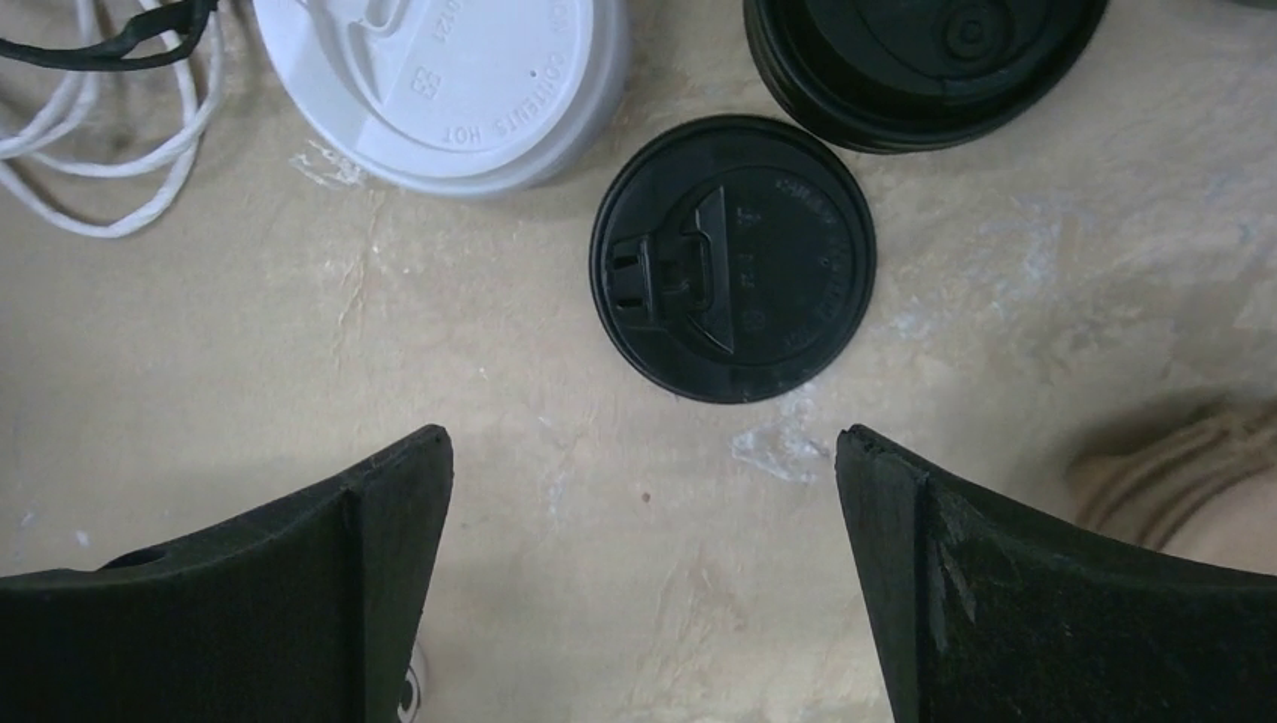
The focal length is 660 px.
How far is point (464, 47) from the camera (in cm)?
15.7
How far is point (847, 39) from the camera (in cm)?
15.5
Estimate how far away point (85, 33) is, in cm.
19.7
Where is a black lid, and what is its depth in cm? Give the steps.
Position in the image: (734, 252)
Opposite edges: (733, 116), (733, 402)
Size in the image = 402 − 116 = 286 px
Physical size ≈ 8.6 cm
Depth = focal length × physical size / size in the image = 660 × 8.6 / 286 = 19.8 cm
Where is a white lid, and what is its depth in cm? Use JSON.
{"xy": [458, 91], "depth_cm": 16.0}
